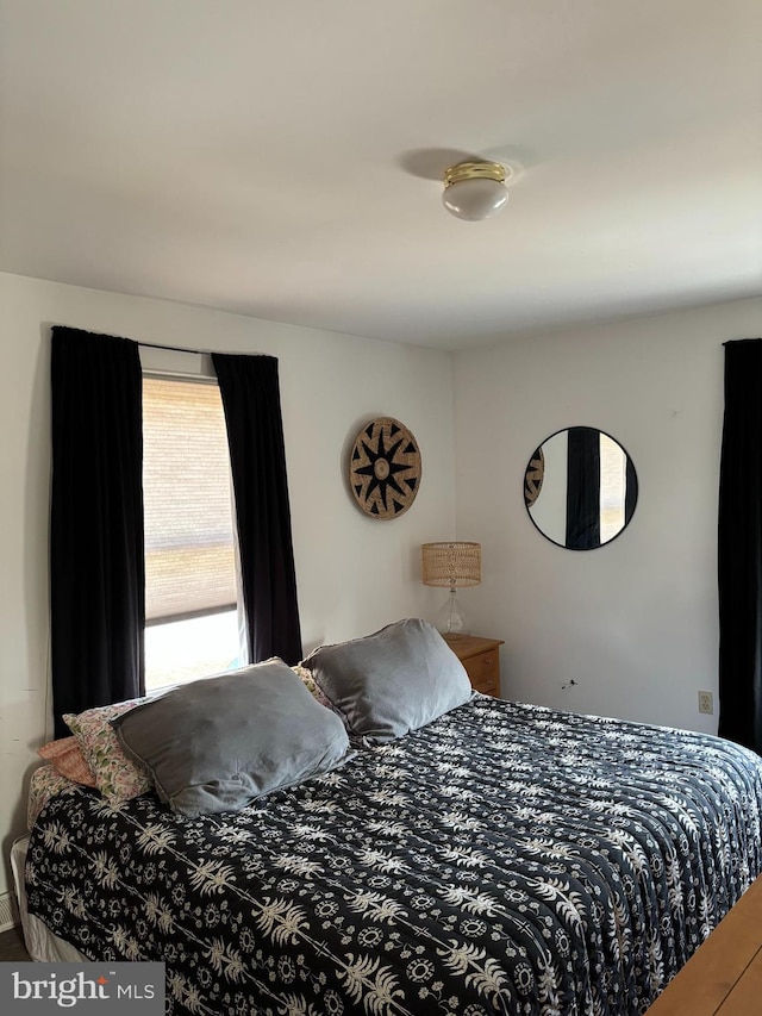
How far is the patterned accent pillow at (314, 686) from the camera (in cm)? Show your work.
Edge pixels: (297, 665), (331, 708)
Actual size ≈ 24.4 cm
Size in pixels = √((331 - 297)² + (708 - 665)²) = 55 px
Focal length ≈ 780 px
Depth = focal length × actual size / size in pixels = 780 × 24.4 / 55 = 346.0 cm
